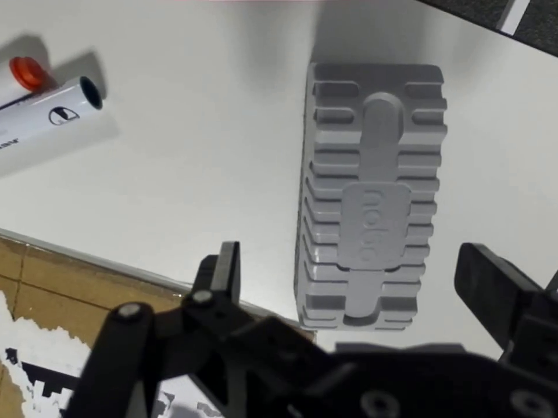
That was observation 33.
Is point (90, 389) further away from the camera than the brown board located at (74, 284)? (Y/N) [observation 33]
N
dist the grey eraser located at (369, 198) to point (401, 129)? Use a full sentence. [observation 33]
The distance of the grey eraser located at (369, 198) from point (401, 129) is about 0.031 meters.
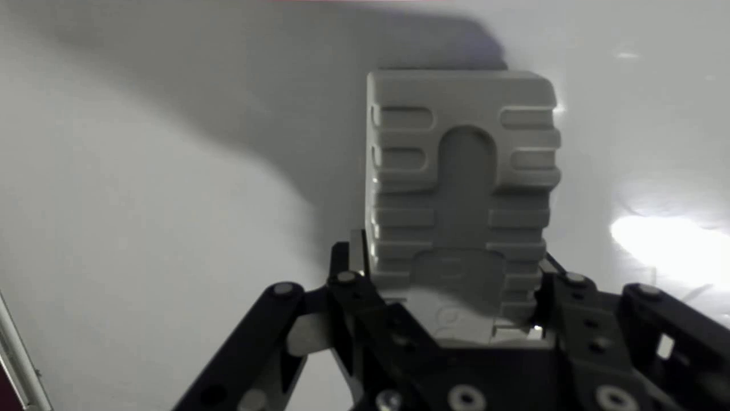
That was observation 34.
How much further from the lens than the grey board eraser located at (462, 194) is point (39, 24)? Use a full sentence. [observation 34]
The additional distance from the camera to point (39, 24), beyond the grey board eraser located at (462, 194), is 0.039 meters.
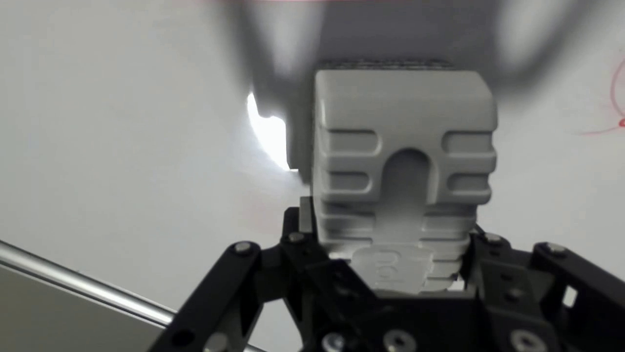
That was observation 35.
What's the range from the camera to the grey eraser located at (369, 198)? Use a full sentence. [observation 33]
The camera's distance to the grey eraser located at (369, 198) comes out to 0.171 meters.
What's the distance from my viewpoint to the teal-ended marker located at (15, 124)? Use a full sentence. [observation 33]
The z-distance from the camera to the teal-ended marker located at (15, 124) is 0.196 meters.
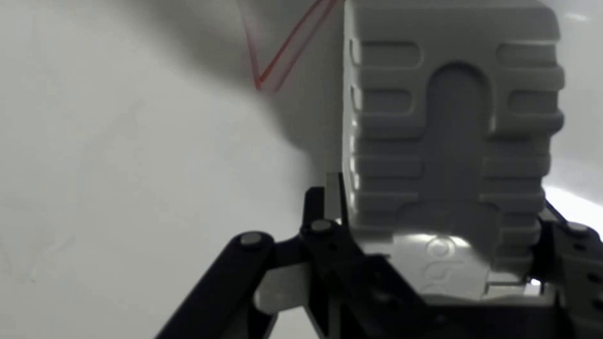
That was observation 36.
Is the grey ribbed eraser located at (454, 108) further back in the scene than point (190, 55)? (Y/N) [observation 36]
N
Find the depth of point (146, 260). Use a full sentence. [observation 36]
The estimated depth of point (146, 260) from the camera is 0.230 meters.
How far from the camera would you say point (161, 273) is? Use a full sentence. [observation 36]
Point (161, 273) lies at roughly 0.233 meters from the camera.
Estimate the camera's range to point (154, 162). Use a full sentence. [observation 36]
The estimated depth of point (154, 162) from the camera is 0.201 meters.
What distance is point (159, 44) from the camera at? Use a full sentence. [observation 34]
Along the camera's viewing axis, point (159, 44) is 0.158 meters out.
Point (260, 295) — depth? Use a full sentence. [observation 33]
Seen from the camera, point (260, 295) lies at a depth of 0.249 meters.
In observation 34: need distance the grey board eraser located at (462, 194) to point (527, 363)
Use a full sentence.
The real-world distance between the grey board eraser located at (462, 194) and point (527, 363) is approximately 0.052 meters.
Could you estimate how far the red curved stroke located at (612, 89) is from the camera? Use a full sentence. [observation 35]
The z-distance from the camera to the red curved stroke located at (612, 89) is 0.140 meters.
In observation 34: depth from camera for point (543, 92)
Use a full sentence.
The camera sees point (543, 92) at a depth of 0.116 meters.
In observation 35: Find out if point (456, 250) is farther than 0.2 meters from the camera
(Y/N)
N
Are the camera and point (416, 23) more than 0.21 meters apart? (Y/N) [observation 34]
N
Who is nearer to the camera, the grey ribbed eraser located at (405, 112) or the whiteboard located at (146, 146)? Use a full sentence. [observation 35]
Weighing the grey ribbed eraser located at (405, 112) against the whiteboard located at (146, 146) for camera distance, the nearer is the grey ribbed eraser.
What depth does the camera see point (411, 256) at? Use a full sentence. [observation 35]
From the lens, point (411, 256) is about 0.127 meters away.
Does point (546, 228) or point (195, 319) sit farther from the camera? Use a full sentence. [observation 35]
From the camera's viewpoint, the farther of point (546, 228) and point (195, 319) is point (546, 228).
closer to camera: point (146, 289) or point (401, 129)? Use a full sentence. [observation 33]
Point (146, 289) and point (401, 129) differ in depth, and the closer of them is point (401, 129).
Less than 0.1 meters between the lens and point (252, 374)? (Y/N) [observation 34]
Y
